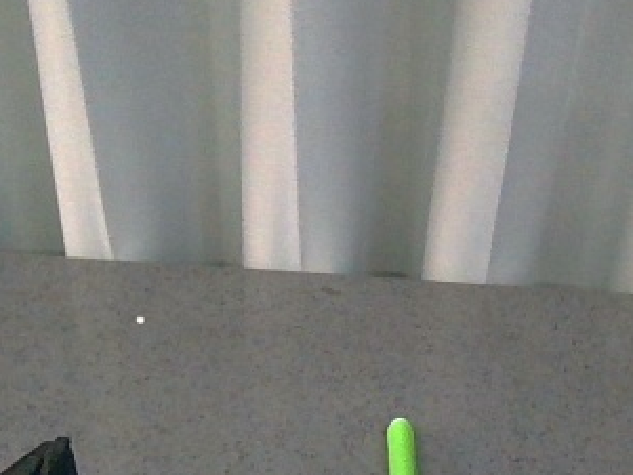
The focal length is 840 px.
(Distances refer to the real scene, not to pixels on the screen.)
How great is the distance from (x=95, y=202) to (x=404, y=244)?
24.9 centimetres

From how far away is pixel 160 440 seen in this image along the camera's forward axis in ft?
1.631

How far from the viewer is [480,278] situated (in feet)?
2.190

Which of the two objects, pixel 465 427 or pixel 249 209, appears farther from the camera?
pixel 249 209

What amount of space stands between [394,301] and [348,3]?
222 mm

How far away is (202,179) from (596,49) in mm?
313

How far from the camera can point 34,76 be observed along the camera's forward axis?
63.4 centimetres

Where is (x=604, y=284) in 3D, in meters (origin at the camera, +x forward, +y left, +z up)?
(0.701, -0.243, -0.040)

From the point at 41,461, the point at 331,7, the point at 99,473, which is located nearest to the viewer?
the point at 41,461

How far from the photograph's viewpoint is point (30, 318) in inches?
24.05

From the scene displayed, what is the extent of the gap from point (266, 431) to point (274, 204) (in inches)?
8.24

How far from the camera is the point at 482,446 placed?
0.498 m

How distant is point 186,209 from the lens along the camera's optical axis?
27.40 inches

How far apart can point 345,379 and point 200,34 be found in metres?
0.271

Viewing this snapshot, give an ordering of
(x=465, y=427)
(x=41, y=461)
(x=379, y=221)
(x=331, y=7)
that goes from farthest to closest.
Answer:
(x=379, y=221) → (x=331, y=7) → (x=465, y=427) → (x=41, y=461)

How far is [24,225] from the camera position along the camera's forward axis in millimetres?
714

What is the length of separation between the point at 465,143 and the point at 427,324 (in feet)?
0.442

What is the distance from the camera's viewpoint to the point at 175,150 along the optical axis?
0.672 meters

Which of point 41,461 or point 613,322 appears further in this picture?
point 613,322

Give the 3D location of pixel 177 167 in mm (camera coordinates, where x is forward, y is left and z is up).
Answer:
(678, 110, 55)

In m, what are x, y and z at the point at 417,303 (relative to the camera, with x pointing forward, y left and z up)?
(0.646, -0.078, -0.052)

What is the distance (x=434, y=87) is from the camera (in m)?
0.618

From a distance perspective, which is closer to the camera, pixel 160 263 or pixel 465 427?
pixel 465 427
